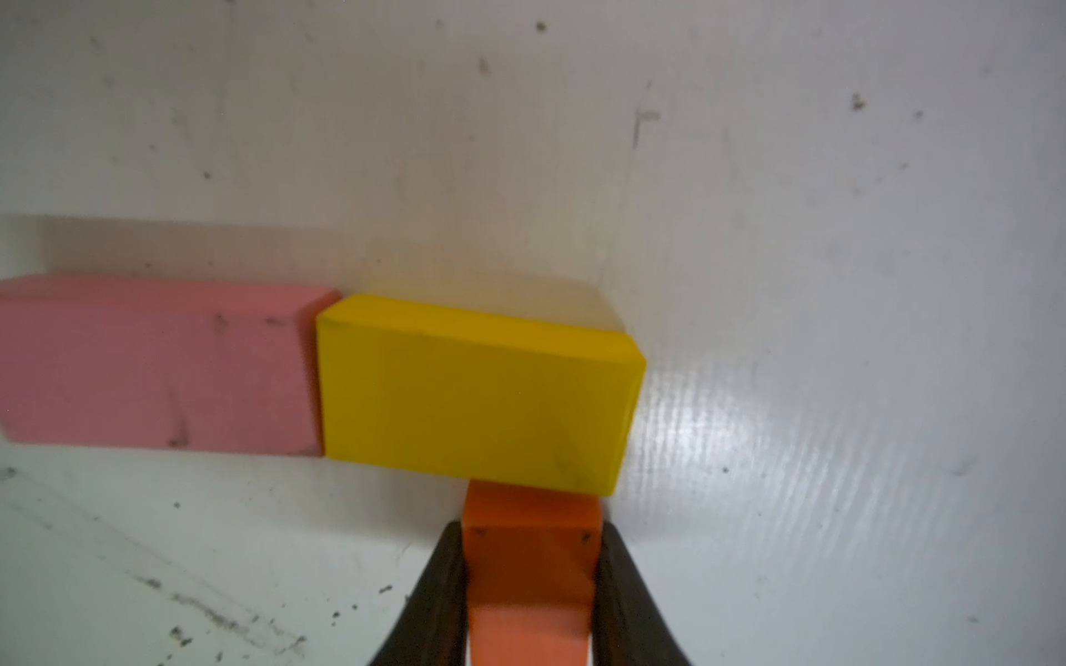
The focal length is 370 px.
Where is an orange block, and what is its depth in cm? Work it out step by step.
Pixel: (528, 576)
Edge pixels: (467, 573), (595, 573)
Apparent size = 595 - 467 = 128 px
True size: about 2.7 cm
Distance = focal length * true size / apparent size = 370 * 2.7 / 128 = 7.8 cm
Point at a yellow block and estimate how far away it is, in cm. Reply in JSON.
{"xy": [473, 391], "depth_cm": 6.7}
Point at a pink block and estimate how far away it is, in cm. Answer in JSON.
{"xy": [156, 364], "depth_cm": 6.5}
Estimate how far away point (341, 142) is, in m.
0.066
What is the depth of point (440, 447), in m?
0.071
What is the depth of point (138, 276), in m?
0.074
